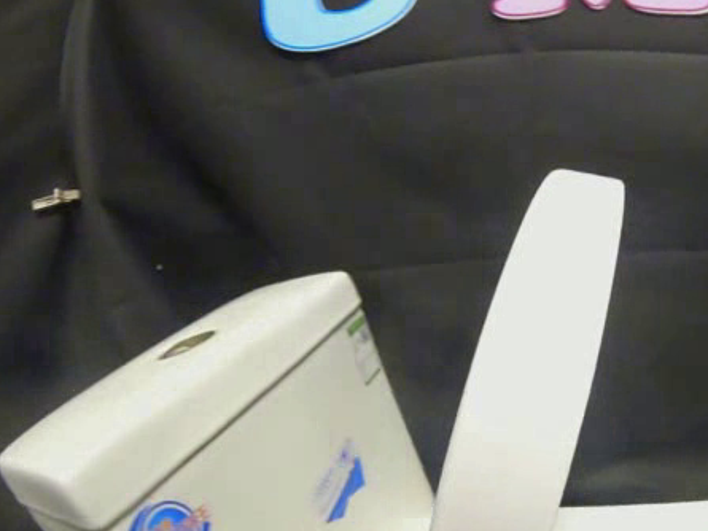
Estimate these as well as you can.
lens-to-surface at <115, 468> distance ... 22.7 cm
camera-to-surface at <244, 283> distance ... 100.4 cm
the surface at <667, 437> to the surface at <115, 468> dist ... 94.7 cm
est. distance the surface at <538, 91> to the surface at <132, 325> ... 95.8 cm
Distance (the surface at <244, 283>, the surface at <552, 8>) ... 77.0 cm
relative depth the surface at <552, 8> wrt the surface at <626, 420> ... -10.8 cm
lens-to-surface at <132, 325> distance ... 110.7 cm
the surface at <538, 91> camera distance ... 73.5 cm
